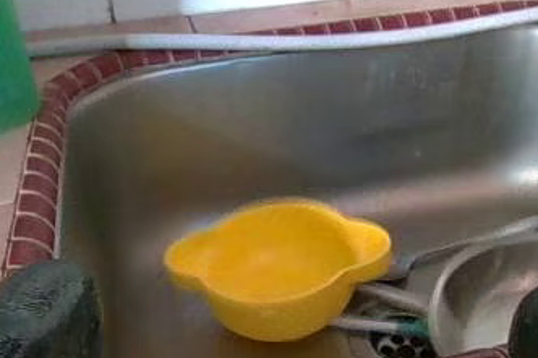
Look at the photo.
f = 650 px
The yellow bowl at (279, 268) is roughly 0.117 metres across.
The scene depth at the metal bowl at (483, 284) is 0.459 metres.
